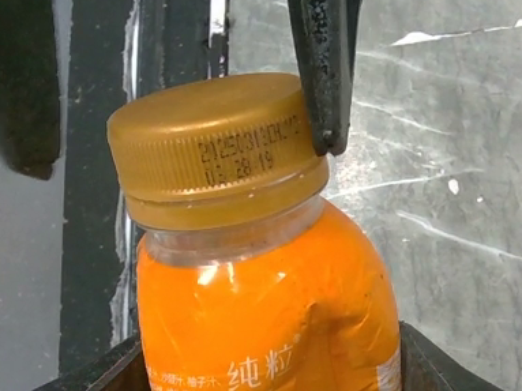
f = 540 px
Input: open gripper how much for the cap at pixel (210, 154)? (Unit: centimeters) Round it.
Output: about 3 centimeters
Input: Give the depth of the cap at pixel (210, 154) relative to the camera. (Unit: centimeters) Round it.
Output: about 8 centimeters
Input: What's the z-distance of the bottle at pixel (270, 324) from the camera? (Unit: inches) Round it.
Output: about 4 inches
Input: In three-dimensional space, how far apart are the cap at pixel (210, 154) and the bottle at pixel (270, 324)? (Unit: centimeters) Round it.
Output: about 3 centimeters
